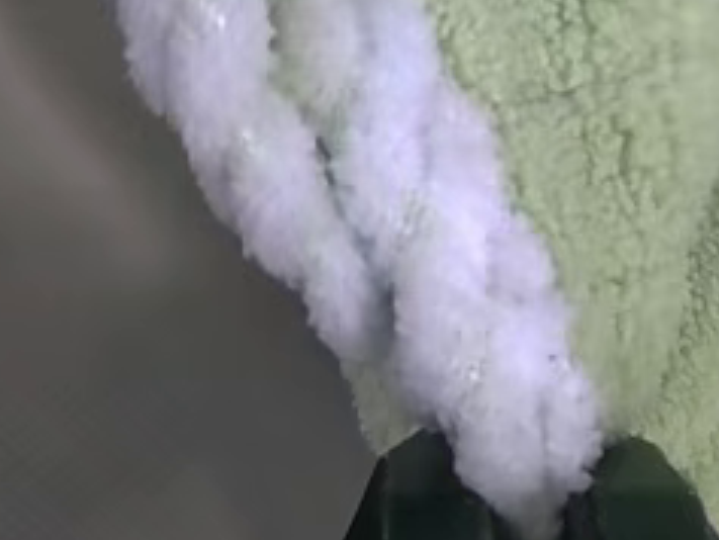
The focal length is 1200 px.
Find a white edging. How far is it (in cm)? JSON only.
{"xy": [323, 195], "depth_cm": 8.1}
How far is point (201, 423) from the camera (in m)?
0.102
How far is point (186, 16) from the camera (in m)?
0.080
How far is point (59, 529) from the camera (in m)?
0.094
